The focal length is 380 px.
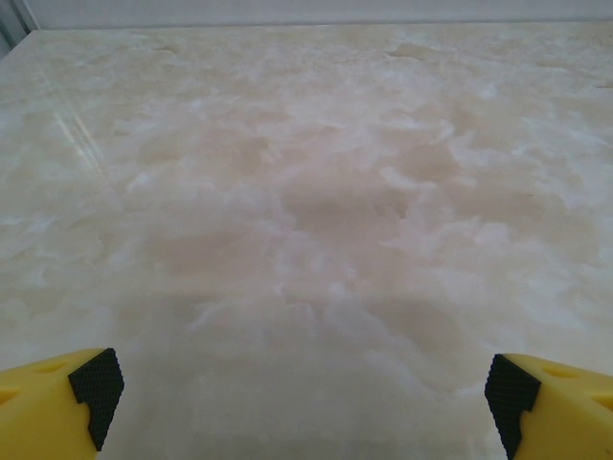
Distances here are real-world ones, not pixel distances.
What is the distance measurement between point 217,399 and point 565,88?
32.1 centimetres

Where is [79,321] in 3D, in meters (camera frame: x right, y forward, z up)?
(-0.103, 0.174, -0.041)

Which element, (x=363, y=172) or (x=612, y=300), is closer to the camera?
(x=612, y=300)

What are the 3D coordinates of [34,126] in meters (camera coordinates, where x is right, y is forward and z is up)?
(-0.195, 0.274, 0.079)

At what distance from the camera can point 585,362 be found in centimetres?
15.5

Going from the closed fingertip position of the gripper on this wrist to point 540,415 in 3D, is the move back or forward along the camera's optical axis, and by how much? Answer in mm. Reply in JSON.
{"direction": "back", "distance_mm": 19}

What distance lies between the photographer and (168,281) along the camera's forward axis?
7.33 inches

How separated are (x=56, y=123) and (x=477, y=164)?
0.971ft

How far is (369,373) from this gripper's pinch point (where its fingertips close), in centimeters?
7.1

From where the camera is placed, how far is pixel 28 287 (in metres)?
0.19

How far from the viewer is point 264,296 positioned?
0.18 meters

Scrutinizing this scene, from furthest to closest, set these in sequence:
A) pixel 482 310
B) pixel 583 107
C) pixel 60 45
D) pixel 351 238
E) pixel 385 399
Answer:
pixel 60 45, pixel 583 107, pixel 351 238, pixel 482 310, pixel 385 399

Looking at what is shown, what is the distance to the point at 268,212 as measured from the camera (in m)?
0.21

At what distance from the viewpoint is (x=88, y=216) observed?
0.707 feet

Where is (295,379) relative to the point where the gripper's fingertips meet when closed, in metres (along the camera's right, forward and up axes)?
(-0.003, 0.061, -0.026)

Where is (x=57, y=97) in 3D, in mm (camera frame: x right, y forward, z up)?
(-193, 297, 108)

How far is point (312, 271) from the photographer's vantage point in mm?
187

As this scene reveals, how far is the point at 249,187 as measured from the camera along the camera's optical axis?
0.23 m

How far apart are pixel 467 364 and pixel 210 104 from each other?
240 millimetres

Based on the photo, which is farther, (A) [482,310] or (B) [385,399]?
(A) [482,310]

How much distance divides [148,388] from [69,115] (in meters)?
0.23

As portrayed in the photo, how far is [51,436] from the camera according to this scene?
71 millimetres

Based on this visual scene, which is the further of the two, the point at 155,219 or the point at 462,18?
the point at 462,18

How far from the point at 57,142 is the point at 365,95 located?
224 mm

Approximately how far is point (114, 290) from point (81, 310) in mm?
17

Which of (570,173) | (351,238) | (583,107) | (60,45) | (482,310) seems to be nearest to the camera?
(482,310)

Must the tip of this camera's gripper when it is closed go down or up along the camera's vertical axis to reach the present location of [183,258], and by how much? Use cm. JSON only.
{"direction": "up", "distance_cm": 2.1}
